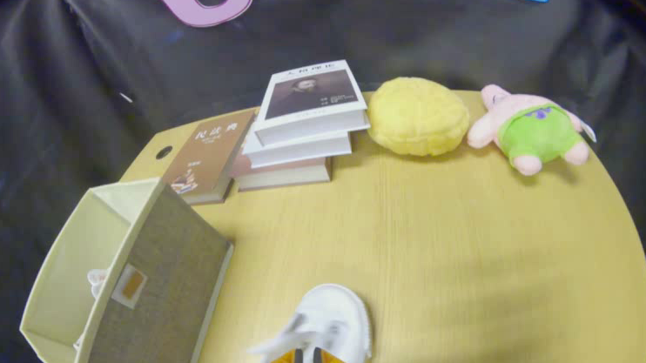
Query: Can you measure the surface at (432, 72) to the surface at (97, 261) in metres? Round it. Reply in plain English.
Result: That's roughly 0.90 m.
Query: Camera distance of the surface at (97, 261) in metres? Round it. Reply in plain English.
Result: Looks like 0.33 m.
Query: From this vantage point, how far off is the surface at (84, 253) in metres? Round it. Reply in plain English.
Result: About 0.31 m from the camera.
